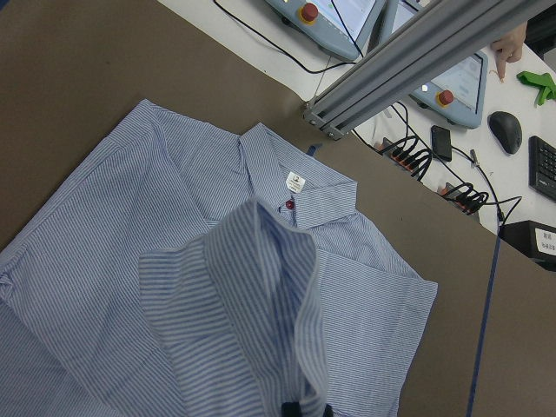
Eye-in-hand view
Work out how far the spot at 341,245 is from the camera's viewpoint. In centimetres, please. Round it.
57
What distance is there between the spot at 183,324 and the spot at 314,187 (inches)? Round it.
15
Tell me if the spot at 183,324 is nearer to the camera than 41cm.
Yes.
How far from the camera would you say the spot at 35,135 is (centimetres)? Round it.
42
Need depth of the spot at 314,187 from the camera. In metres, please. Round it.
0.57
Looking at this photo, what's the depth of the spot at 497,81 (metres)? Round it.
1.03
